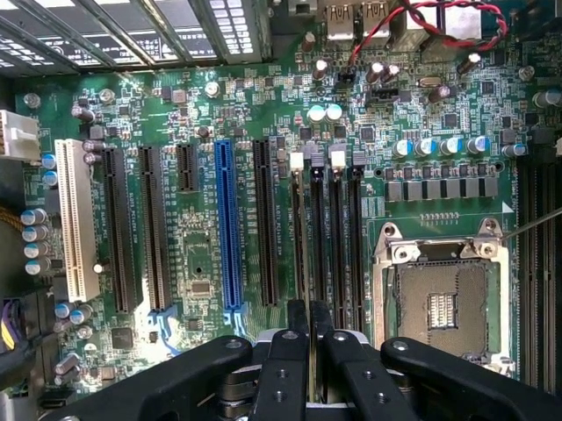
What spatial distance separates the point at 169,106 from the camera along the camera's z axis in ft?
0.629

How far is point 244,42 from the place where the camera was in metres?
0.164

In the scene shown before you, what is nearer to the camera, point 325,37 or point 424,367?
point 424,367

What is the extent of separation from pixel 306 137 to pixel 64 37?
0.122 m

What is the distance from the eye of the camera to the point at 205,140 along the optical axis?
0.193m

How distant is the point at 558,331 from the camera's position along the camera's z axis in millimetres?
195

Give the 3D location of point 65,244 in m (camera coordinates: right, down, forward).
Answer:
(-0.114, 0.016, 0.181)

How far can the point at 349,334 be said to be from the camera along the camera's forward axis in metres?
0.116

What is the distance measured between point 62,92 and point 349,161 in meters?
0.164

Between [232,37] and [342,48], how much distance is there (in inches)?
2.45

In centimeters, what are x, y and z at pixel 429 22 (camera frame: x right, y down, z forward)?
(7.0, -9.0, 15.9)

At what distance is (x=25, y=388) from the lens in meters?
0.177

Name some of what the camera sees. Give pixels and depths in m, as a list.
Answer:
- motherboard [202,263]: 0.197 m

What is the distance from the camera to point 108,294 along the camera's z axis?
199 millimetres

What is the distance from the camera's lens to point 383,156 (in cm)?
19.1

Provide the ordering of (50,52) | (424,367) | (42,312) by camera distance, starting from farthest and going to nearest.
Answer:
1. (42,312)
2. (50,52)
3. (424,367)

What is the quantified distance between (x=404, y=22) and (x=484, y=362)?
7.41 inches

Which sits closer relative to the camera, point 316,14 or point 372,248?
point 316,14
